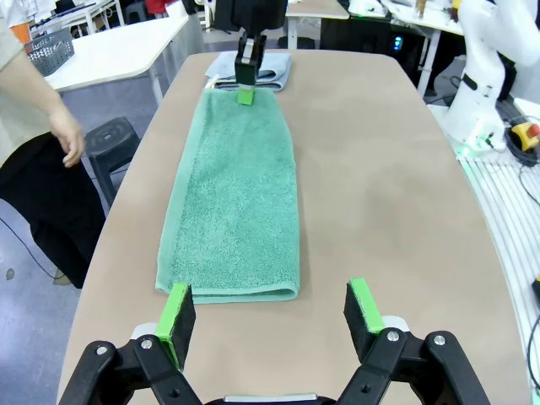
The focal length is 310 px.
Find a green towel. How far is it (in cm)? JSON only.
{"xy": [229, 244], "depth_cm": 39.5}
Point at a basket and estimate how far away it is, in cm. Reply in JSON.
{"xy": [49, 51], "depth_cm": 87.9}
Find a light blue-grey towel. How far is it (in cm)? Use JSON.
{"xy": [274, 69], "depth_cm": 64.7}
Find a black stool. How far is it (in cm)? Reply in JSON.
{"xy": [113, 143], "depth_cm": 129.6}
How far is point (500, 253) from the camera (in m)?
0.519
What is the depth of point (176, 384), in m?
0.075
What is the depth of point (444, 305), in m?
0.330
